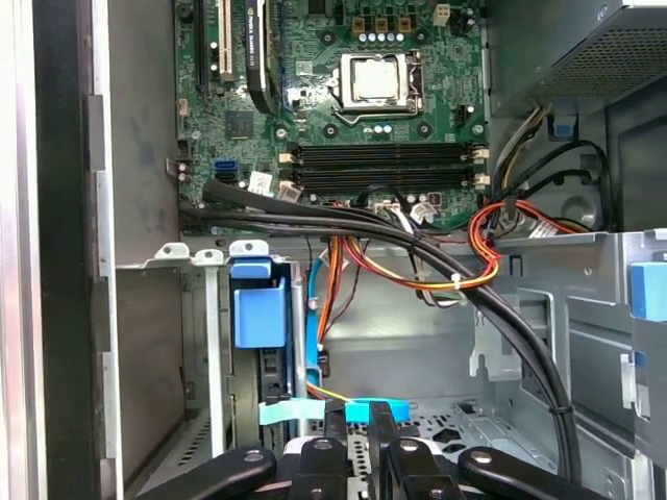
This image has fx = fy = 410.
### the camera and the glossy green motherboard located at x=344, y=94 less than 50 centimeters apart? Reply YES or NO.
YES

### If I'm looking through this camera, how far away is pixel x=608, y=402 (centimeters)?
19.9 centimeters

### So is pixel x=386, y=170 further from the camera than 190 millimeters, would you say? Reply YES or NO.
YES

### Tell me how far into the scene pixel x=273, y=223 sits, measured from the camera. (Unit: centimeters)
25.3 centimeters

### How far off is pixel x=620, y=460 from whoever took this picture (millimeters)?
192 millimeters

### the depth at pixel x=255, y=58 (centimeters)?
25.6 centimeters

